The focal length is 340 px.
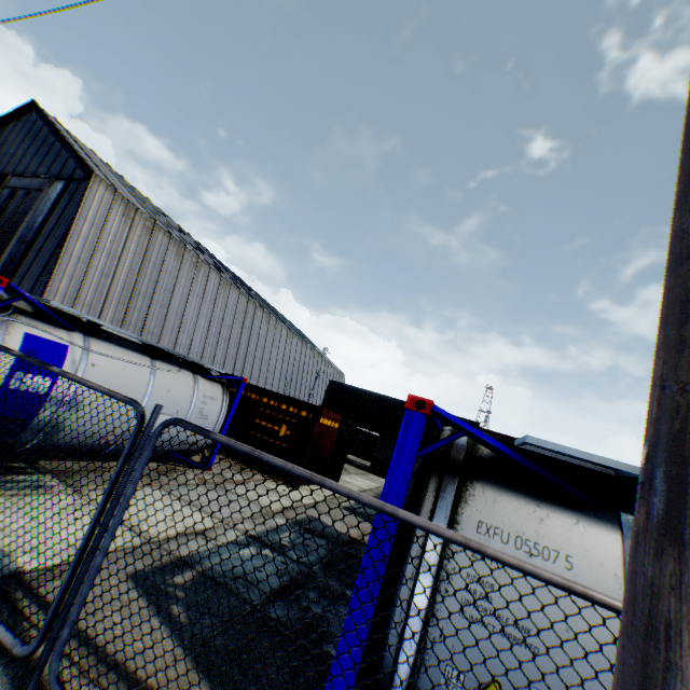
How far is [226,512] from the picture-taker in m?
7.64

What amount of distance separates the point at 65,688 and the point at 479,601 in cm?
305

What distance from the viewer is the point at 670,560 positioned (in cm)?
102

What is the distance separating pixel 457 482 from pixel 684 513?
2.10 metres

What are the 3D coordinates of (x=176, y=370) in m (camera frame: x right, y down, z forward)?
(-4.42, 0.66, 9.03)

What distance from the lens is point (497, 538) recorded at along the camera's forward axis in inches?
106

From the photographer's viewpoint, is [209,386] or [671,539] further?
[209,386]

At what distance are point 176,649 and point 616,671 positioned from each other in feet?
13.1

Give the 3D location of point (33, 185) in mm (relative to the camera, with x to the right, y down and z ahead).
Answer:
(-19313, -9874, 21422)

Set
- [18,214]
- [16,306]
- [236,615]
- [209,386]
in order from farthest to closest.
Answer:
[18,214]
[209,386]
[16,306]
[236,615]

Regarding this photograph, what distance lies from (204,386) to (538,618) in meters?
9.27

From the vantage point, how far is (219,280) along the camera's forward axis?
97.4ft

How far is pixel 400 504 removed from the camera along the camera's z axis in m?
2.88

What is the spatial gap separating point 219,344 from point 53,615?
28.5m

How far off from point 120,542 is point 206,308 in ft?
82.9

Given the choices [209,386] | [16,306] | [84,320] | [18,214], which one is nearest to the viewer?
[16,306]

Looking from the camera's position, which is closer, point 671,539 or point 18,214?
point 671,539

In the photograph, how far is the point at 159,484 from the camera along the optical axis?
7930mm

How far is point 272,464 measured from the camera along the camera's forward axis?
2529 millimetres

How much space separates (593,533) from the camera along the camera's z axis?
103 inches

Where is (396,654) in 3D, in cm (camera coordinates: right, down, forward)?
(39, 235, 261)

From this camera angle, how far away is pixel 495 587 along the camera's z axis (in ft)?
8.36

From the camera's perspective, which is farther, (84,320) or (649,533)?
(84,320)
